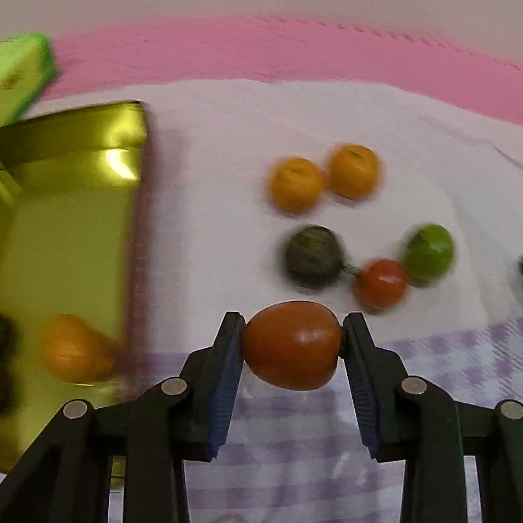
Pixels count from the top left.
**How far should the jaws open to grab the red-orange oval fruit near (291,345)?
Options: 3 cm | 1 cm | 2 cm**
3 cm

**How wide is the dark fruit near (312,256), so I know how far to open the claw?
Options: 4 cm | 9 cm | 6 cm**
4 cm

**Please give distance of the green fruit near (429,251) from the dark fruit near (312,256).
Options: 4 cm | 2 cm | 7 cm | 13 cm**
7 cm

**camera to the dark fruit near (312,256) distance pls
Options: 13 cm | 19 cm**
19 cm

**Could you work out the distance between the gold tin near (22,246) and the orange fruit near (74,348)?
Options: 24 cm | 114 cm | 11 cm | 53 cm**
11 cm

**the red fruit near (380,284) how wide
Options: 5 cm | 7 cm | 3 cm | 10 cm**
3 cm

